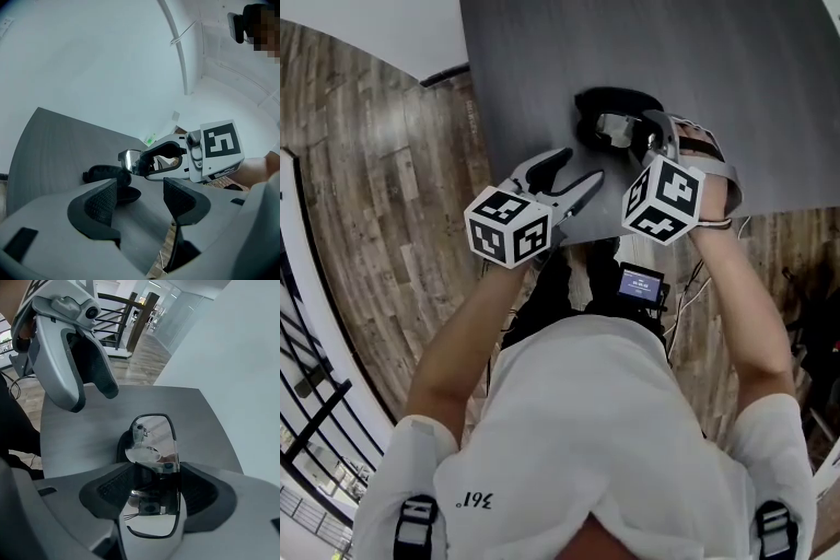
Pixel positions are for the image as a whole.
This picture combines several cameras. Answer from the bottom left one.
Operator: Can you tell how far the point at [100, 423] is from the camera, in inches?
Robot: About 9.8 inches.
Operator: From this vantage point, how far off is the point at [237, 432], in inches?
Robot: About 14.7 inches.
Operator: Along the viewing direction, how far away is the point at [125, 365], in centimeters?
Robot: About 160.1 centimeters.
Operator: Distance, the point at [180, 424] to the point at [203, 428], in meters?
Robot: About 0.153 meters.
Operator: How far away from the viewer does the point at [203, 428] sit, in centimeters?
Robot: About 38.5 centimeters.
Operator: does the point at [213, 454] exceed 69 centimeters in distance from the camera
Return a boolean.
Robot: False
